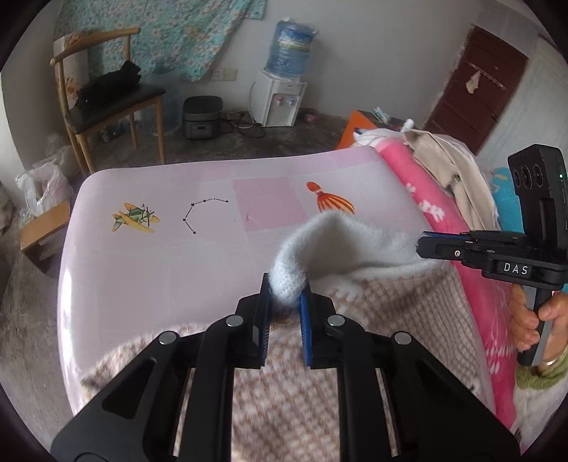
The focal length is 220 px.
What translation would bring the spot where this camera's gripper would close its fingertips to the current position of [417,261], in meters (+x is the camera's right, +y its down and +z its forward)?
(0.124, -0.002, 0.046)

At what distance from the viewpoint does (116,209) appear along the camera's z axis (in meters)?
0.23

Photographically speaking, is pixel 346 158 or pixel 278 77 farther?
pixel 278 77

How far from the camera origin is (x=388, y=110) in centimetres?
187.1

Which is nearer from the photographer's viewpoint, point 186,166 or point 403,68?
point 186,166

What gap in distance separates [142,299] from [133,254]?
57mm

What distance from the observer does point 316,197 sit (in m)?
0.34

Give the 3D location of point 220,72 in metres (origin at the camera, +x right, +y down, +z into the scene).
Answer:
(-0.424, -1.007, 1.125)

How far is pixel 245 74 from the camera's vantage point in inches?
47.31

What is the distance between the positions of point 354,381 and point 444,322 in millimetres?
276

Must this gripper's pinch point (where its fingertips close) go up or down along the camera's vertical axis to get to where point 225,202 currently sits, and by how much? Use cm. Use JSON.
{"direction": "up", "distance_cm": 6.9}

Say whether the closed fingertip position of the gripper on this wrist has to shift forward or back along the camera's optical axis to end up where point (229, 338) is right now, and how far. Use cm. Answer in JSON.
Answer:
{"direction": "back", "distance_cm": 5.9}

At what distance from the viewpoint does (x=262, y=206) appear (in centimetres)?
30.5

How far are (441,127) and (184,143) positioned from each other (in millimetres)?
2767

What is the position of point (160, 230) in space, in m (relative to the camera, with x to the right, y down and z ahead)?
(-0.155, 0.004, 0.238)

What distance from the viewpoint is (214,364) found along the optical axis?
5.8 cm

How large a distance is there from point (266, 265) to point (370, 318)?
133mm

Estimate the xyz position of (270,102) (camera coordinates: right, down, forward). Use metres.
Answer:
(-0.098, -0.792, 1.233)

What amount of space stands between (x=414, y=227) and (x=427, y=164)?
20.0 centimetres

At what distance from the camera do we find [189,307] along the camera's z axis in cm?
19.8

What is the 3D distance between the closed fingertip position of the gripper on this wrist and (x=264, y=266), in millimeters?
123

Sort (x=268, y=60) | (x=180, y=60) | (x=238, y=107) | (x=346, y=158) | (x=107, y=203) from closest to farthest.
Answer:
1. (x=107, y=203)
2. (x=346, y=158)
3. (x=180, y=60)
4. (x=268, y=60)
5. (x=238, y=107)

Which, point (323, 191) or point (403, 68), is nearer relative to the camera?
point (323, 191)

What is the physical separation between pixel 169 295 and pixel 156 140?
1195 millimetres

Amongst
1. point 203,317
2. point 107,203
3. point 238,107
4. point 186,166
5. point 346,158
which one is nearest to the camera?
point 203,317

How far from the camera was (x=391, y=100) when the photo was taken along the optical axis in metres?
1.76

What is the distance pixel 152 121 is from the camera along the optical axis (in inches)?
40.02
